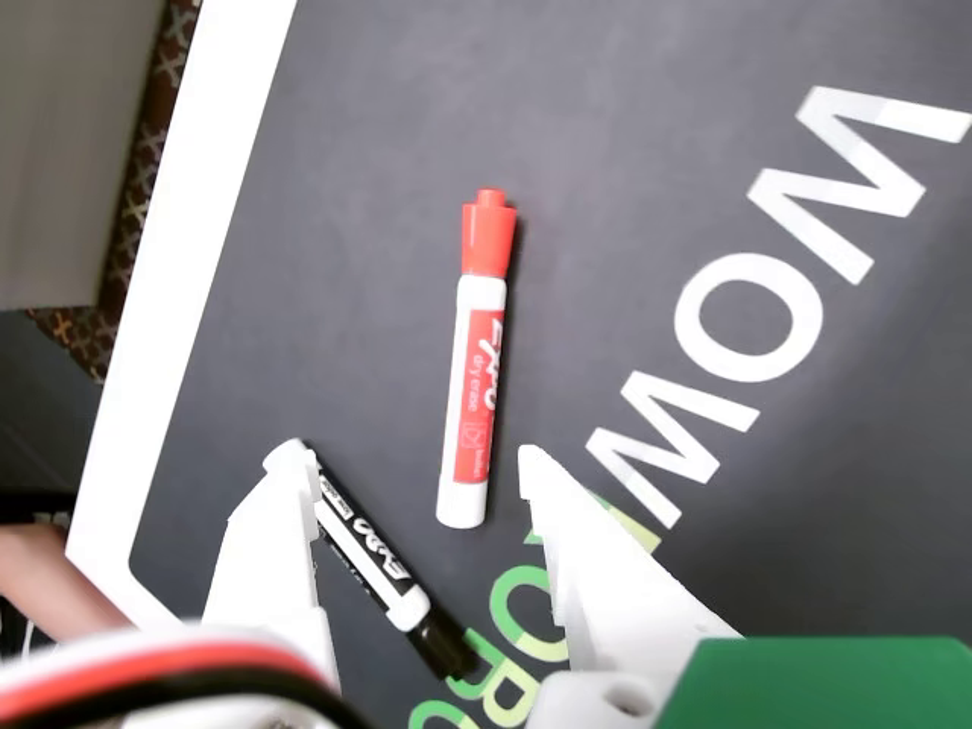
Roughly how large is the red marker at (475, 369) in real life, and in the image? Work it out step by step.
True span ≈ 15.1 cm
Endpoints: (461, 529), (491, 188)
Span in the image = √((491 − 461)² + (529 − 188)²) = 342 px
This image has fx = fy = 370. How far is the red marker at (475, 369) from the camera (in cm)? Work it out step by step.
Depth = focal length × true span ÷ span in the image = 370 × 15.1 ÷ 342 = 16.3 cm
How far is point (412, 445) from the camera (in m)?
0.203
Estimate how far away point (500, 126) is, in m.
0.157
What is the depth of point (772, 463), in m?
0.138
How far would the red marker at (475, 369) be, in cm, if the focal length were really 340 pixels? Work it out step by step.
Depth = focal length × true span ÷ span in the image = 340 × 15.1 ÷ 342 = 15.0 cm
